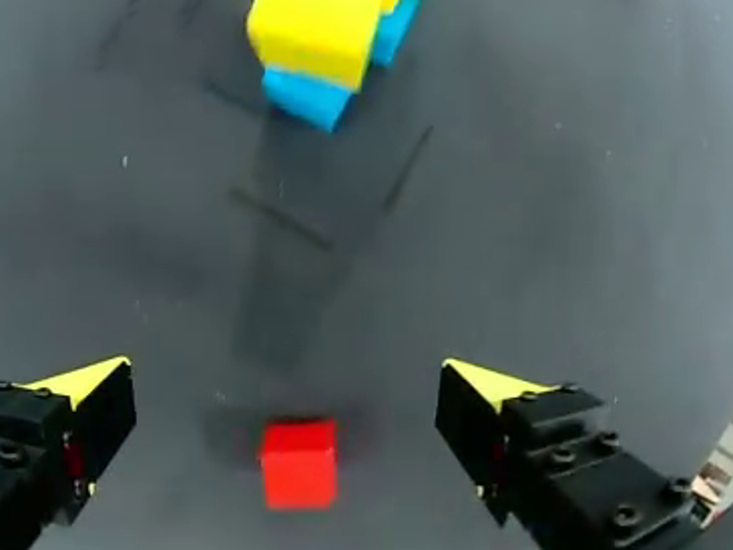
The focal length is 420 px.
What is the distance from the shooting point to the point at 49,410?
0.060 m

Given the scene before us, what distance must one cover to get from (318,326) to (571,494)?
5.60 inches

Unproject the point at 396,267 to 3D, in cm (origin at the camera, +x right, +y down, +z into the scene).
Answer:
(1.3, -0.3, 18.6)

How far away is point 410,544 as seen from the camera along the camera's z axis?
207 millimetres

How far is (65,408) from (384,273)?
14.0cm

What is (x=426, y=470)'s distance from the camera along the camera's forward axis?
200mm

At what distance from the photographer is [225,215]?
0.583 ft

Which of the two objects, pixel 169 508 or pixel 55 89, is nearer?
pixel 55 89

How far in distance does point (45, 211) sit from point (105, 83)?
2.95 inches

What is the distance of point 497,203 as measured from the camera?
0.186 m

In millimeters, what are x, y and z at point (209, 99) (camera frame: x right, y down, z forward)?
(-70, -79, 170)

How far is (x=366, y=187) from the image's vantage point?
7.10 inches

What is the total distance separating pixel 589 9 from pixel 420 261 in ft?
0.562

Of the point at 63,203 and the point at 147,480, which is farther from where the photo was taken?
the point at 147,480

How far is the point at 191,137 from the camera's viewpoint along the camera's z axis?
0.172 metres

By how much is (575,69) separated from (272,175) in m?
0.164

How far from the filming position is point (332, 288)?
0.606 ft

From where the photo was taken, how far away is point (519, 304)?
19.2 centimetres

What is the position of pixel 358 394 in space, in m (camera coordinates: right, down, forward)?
(-0.002, 0.056, 0.192)

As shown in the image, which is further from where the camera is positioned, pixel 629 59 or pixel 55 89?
pixel 629 59

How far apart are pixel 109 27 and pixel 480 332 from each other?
24.1 cm
